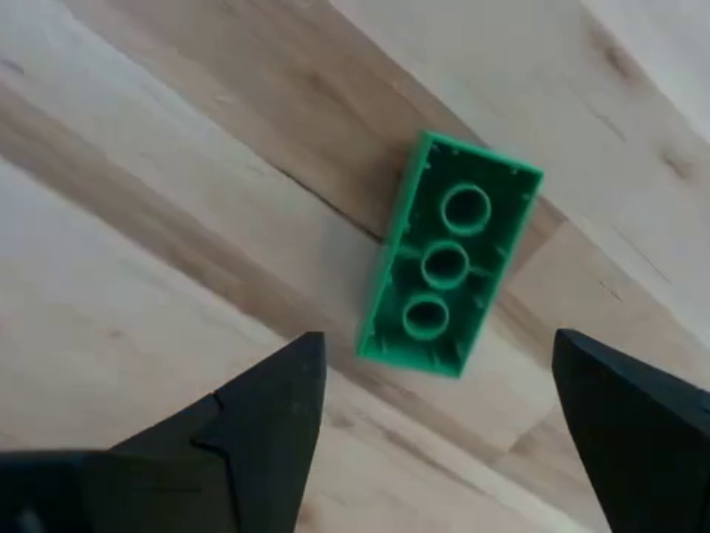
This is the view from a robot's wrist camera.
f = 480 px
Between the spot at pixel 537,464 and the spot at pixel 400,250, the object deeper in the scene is the spot at pixel 537,464.
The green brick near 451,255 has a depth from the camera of 0.128 m.
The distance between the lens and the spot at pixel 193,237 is 0.146 m.
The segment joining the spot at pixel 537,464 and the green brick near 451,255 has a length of 0.106 m.
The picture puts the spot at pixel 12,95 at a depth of 0.132 m.
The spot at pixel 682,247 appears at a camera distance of 0.148 m.
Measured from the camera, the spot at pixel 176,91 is 0.131 m away.
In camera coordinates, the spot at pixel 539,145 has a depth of 0.136 m.
